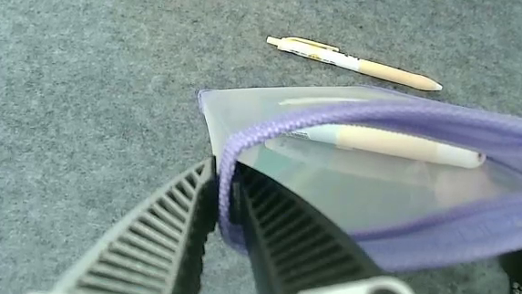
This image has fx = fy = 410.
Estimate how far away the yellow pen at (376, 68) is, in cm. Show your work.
Real span ≈ 14.4 cm
Edges: (268, 37), (441, 87)
Span in the image = sqrt((441 - 268)^2 + (87 - 37)^2) = 180 px
Depth = focal length * real span / span in the image = 410 * 14.4 / 180 = 32.8 cm
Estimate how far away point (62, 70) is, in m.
0.317
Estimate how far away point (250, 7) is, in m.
0.353
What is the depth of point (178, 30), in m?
0.339
